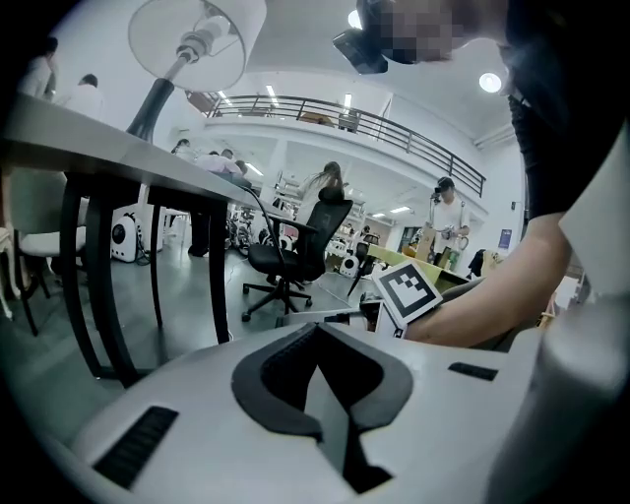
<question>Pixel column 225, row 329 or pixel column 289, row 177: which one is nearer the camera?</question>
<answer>pixel column 225, row 329</answer>
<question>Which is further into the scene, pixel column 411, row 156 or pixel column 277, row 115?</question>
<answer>pixel column 277, row 115</answer>
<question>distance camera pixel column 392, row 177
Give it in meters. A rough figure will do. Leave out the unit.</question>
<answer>3.1</answer>
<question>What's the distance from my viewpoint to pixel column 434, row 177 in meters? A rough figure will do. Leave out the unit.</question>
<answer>2.5</answer>
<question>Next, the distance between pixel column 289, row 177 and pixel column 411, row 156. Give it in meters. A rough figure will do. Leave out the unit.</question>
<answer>2.6</answer>
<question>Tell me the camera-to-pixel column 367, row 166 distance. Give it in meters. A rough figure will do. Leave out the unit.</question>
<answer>3.0</answer>
